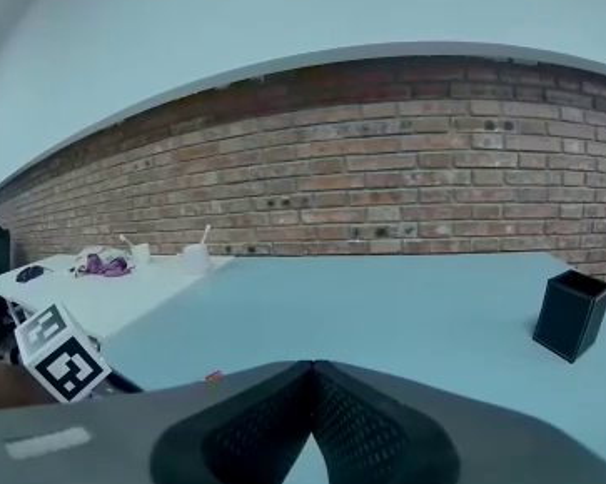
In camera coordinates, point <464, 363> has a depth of twelve inches.
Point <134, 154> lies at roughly forty inches from the camera.
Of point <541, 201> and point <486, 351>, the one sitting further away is point <541, 201>.
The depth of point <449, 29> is twenty inches.
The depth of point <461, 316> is seventeen inches.
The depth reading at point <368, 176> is thirty-one inches.
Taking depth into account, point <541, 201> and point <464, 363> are twenty-eight inches apart.
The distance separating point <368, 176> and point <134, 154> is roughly forty-one inches.
